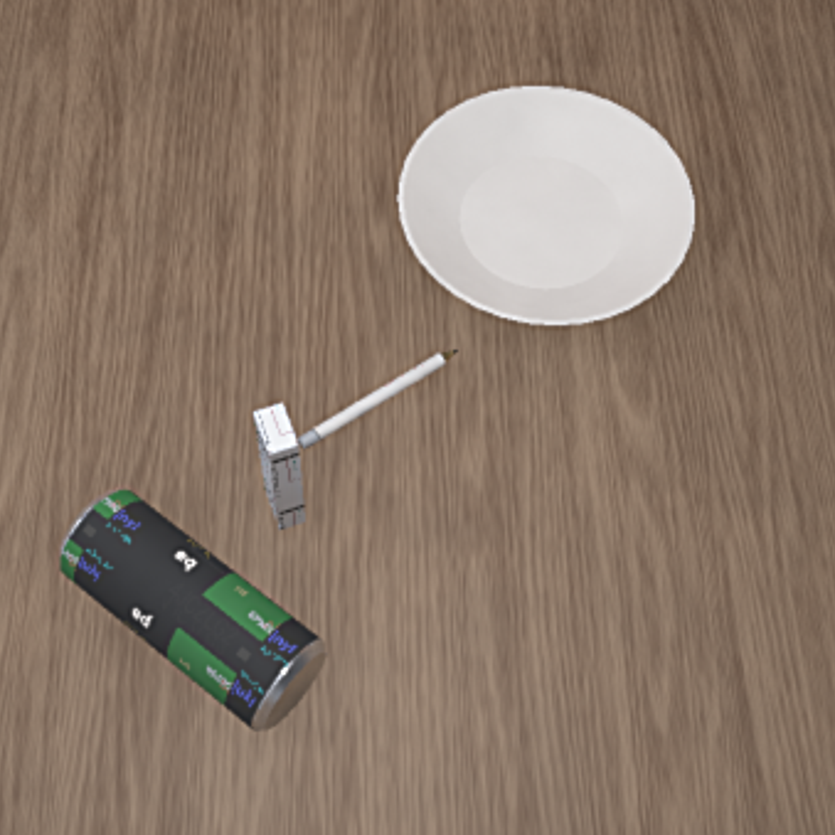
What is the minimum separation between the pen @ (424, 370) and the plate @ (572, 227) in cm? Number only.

2.7

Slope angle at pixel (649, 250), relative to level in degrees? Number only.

33

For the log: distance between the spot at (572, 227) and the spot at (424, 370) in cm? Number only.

13.3

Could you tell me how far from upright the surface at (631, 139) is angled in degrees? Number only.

56

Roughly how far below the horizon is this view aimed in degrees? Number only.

62

